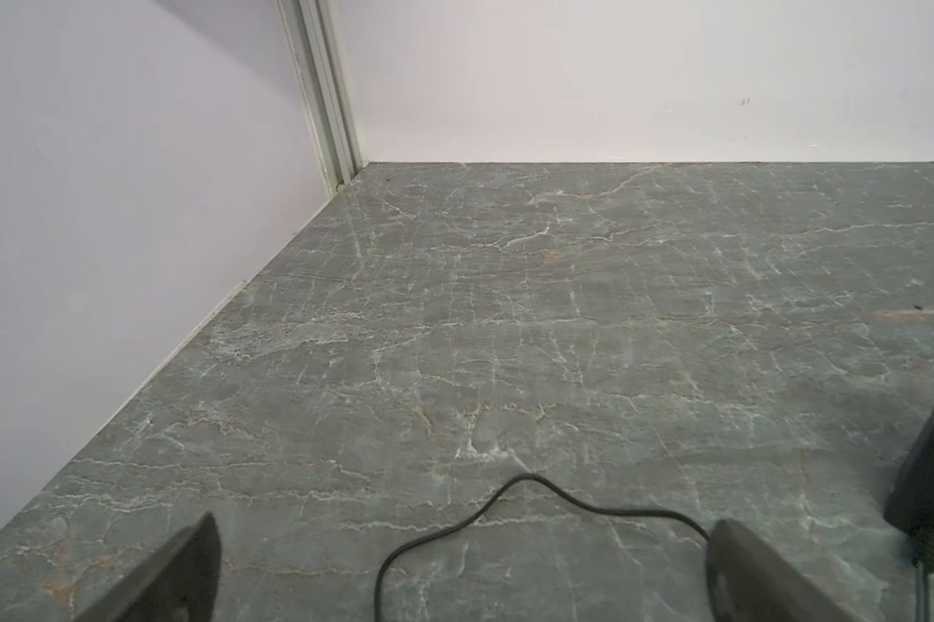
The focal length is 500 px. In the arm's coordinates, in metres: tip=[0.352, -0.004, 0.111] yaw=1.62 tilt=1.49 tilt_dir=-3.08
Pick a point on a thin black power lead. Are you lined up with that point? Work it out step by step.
Thin black power lead: at (525, 477)
Spot straight below the gripper: below the picture
Offset right in the picture ≈ 0.024 m
Offset up in the picture ≈ 0.085 m
Picture right, in the arm's axes = (cos(yaw), sin(yaw)) = (cos(1.62), sin(1.62)) = (-0.049, 0.999)
Picture up, in the arm's axes = (-sin(yaw), cos(yaw)) = (-0.999, -0.049)
Move = offset right * picture right + offset up * picture up = 0.024 * (-0.049, 0.999) + 0.085 * (-0.999, -0.049) = (-0.086, 0.020) m
Target = tip + move = (0.352, -0.004) + (-0.086, 0.020) = (0.266, 0.016) m
Length of the move = sqrt((-0.086)^2 + 0.020^2) = 0.088 m
Lined up (within 0.02 m)? 0.088 >= 0.02, so no
